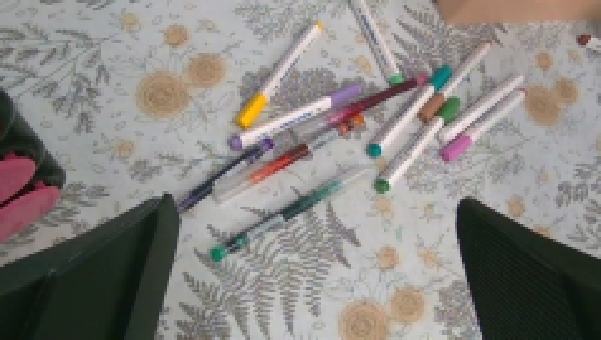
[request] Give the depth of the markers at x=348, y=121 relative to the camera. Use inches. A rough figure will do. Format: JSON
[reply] {"value_in": 16}
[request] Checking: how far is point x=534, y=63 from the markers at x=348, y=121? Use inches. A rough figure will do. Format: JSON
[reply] {"value_in": 9}
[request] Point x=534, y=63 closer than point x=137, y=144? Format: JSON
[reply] {"value": false}
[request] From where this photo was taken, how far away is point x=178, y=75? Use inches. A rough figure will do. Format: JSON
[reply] {"value_in": 15}
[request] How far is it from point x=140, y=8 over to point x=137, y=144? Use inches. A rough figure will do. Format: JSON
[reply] {"value_in": 5}
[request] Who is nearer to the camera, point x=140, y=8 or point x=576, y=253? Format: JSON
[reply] {"value": "point x=576, y=253"}
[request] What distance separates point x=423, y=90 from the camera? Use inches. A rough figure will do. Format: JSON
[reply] {"value_in": 17}
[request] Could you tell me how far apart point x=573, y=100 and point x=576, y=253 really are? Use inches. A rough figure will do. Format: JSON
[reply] {"value_in": 18}
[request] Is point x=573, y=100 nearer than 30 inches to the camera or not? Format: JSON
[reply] {"value": true}
